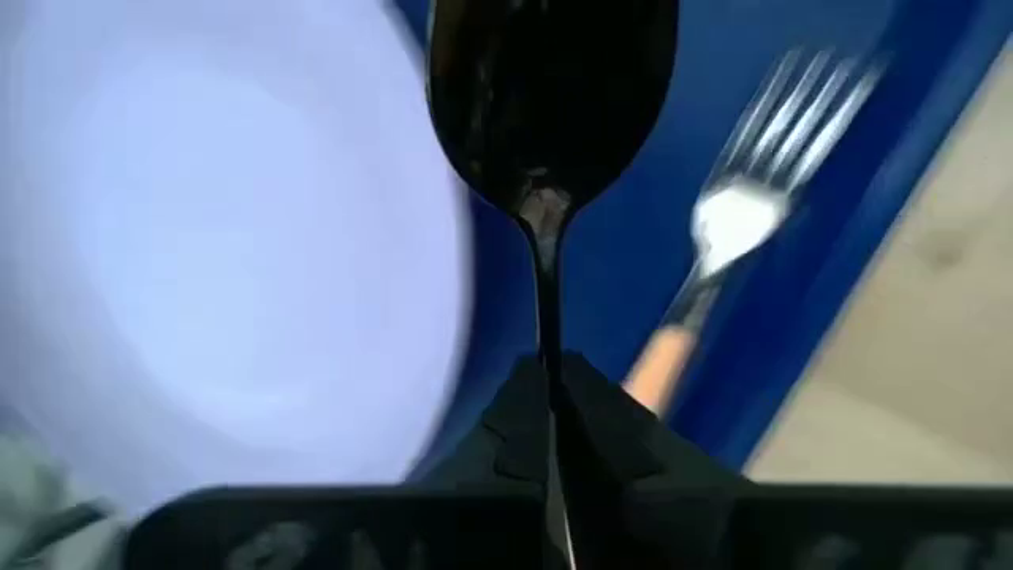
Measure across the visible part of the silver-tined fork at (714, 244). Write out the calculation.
Physical span: about 11.6 cm
Edges: (627, 378), (831, 65)
Apparent span = sqrt((831 - 627)^2 + (378 - 65)^2) = 374 px
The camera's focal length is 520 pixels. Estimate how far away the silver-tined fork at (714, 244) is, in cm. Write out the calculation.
Depth = focal length * physical span / apparent span = 520 * 11.6 / 374 = 16.1 cm
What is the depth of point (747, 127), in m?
0.16
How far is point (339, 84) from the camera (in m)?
0.19
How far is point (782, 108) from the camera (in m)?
0.15
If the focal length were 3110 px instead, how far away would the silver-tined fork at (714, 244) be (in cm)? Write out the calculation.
Depth = focal length * physical span / apparent span = 3110 * 11.6 / 374 = 96.5 cm
